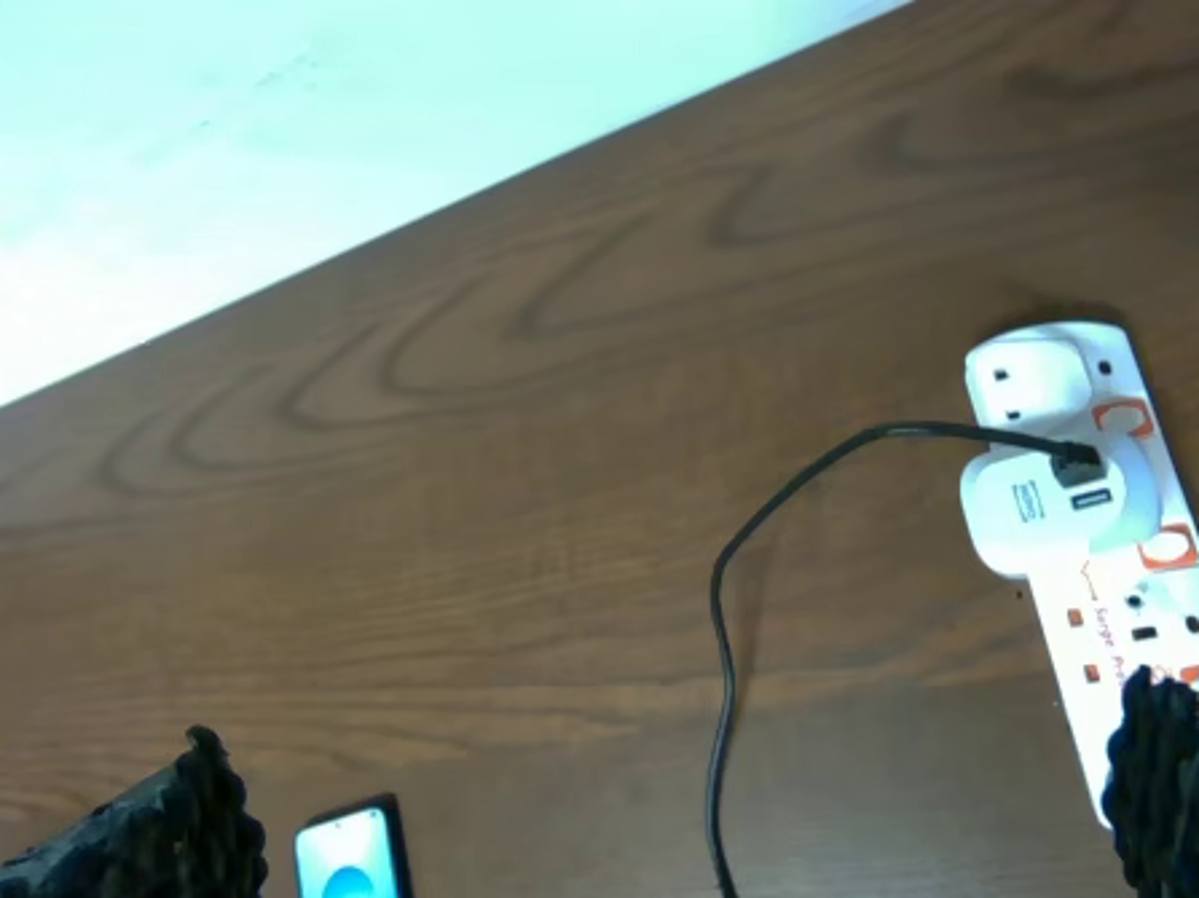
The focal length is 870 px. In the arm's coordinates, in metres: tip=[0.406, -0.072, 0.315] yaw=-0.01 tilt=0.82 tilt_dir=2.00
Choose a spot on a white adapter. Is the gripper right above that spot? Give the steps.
White adapter: at (1085, 532)
Spot straight below the gripper: (963, 757)
Error right in the image ≈ 0.057 m
Error up in the image ≈ 0.082 m
Image right, in the arm's axes = (cos(yaw), sin(yaw)) = (cos(-0.01), sin(-0.01)) = (1.000, -0.010)
Image up, in the arm's axes = (-sin(yaw), cos(yaw)) = (0.010, 1.000)
Move = error right × image right + error up × image up = 0.057 × (1.000, -0.010) + 0.082 × (0.010, 1.000) = (0.058, 0.081) m
Target = tip + move = (0.406, -0.072) + (0.058, 0.081) = (0.464, 0.009) m
Length of the move = √(0.058² + 0.081²) = 0.100 m
Lined up (within 0.02 m)? 0.100 ≥ 0.02, so no
